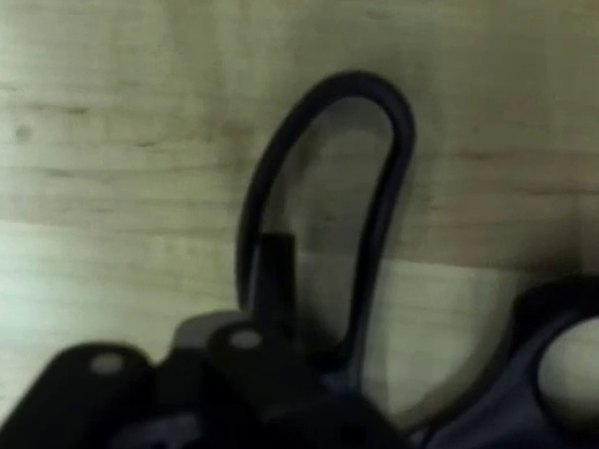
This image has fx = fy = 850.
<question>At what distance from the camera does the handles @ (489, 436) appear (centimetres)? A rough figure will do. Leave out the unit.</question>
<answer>19</answer>
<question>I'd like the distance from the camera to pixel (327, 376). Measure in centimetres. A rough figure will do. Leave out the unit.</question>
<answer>19</answer>
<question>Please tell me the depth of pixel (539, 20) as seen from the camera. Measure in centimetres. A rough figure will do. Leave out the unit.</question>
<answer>17</answer>
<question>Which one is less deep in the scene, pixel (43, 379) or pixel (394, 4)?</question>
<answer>pixel (43, 379)</answer>
